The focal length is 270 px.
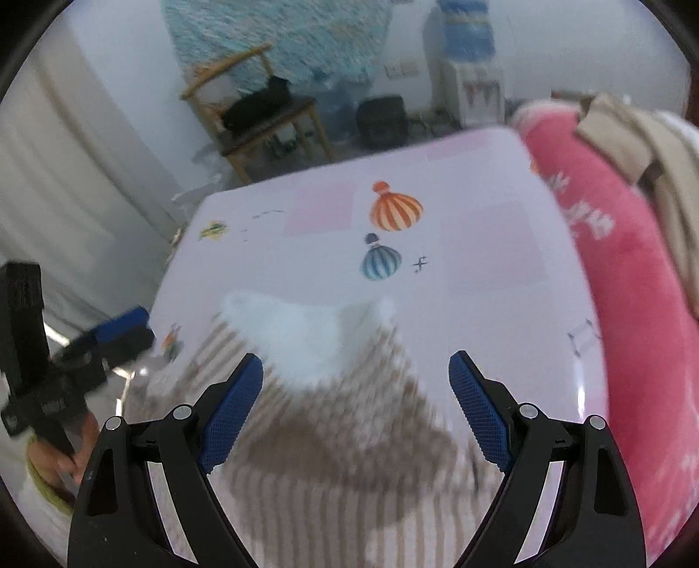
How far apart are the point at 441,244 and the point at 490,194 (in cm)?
8.3

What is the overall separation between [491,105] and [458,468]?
1.55 m

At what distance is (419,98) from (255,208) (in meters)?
1.40

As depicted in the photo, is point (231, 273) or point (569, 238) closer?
point (569, 238)

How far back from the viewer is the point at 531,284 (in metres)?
0.19

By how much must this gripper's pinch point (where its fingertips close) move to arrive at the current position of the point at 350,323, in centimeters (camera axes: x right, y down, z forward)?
(-0.7, -0.7, 10.2)

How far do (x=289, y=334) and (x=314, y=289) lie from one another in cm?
5.6

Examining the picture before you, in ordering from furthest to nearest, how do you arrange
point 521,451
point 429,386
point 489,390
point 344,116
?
1. point 344,116
2. point 429,386
3. point 489,390
4. point 521,451

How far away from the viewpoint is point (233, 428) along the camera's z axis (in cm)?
7.8

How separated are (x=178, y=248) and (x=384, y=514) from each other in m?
0.49

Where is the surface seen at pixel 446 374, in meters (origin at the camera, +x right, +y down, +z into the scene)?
(0.066, 0.062, 0.182)

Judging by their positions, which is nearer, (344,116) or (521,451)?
(521,451)

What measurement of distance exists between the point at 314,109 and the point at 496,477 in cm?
112.0

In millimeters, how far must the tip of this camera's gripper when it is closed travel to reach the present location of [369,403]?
70

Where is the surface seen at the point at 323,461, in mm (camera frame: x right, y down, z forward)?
(-23, 120, 159)

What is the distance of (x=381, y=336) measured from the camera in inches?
8.39

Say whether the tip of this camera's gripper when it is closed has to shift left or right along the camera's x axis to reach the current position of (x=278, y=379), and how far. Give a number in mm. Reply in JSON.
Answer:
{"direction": "left", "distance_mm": 67}

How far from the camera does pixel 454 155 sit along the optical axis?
29.5 centimetres

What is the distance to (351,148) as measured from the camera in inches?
49.70

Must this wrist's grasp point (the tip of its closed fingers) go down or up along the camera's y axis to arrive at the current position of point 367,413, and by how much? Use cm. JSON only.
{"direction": "down", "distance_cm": 5.2}

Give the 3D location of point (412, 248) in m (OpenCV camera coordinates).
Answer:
(0.054, -0.039, 0.254)

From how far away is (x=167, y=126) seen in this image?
0.99 m

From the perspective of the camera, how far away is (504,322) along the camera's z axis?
185 millimetres

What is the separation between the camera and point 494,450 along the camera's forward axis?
0.208 feet

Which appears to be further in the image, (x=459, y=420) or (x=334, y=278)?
(x=334, y=278)

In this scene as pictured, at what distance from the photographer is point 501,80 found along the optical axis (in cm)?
89.7

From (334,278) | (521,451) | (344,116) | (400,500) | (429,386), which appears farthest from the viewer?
(344,116)
